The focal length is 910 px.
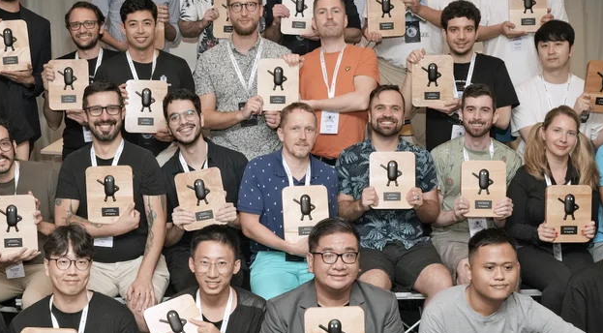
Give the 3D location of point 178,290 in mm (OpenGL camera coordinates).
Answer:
(-581, -588, -4279)

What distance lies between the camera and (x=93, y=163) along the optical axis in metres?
4.28

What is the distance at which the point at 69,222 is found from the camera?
4.17 m

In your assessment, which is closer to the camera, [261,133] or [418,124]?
[261,133]

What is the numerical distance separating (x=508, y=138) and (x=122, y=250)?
2335 mm

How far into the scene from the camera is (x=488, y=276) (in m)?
3.38

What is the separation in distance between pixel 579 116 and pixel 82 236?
2.83 meters

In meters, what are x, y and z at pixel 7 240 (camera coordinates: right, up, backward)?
(-1.28, -0.32, -3.90)

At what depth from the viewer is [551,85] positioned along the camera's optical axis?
513 centimetres

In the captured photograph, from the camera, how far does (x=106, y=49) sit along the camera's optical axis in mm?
5489

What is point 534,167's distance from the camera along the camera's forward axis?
450 cm

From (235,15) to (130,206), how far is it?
1.33 meters

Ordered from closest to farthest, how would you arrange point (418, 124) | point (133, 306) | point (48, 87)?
point (133, 306), point (48, 87), point (418, 124)

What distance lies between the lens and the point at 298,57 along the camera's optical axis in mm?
4734

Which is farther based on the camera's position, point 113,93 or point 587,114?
point 587,114

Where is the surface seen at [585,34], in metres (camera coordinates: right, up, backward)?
(2.36, 1.10, -7.75)

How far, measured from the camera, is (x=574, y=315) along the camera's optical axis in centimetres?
373

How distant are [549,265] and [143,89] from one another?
2141 mm

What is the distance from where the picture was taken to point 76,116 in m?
4.99

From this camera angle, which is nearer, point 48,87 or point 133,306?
point 133,306

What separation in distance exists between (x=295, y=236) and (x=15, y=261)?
4.13 ft

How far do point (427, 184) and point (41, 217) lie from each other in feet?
6.03

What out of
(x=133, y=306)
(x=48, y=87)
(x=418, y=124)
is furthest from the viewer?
(x=418, y=124)
